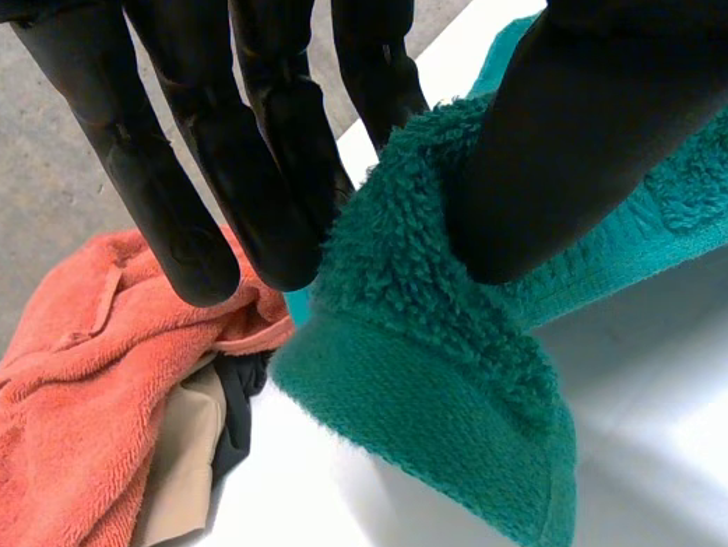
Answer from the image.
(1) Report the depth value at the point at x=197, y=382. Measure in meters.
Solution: It's about 0.328 meters away.
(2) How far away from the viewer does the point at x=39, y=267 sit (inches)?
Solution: The depth is 22.7 inches.
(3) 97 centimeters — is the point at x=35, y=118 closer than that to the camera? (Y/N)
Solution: Y
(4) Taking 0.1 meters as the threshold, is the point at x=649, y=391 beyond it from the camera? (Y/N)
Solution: Y
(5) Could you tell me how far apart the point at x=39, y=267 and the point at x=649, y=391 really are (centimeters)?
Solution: That's roughly 59.5 centimeters.
